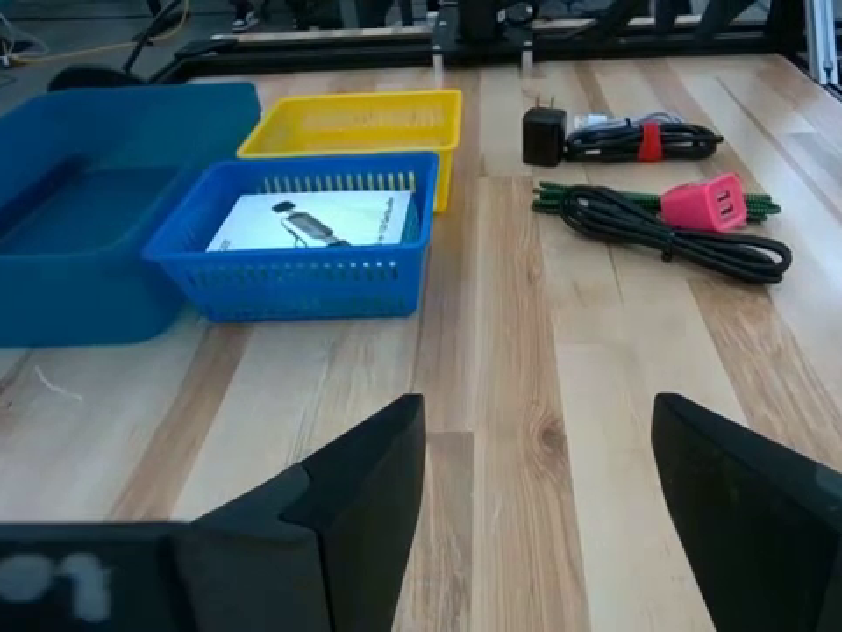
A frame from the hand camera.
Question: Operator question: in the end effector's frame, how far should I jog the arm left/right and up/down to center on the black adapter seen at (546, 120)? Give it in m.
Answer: Go 0.031 meters right and 0.052 meters up.

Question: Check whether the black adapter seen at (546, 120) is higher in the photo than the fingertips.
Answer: Yes.

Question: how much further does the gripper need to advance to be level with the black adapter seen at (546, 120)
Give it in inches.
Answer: 15.5 inches.

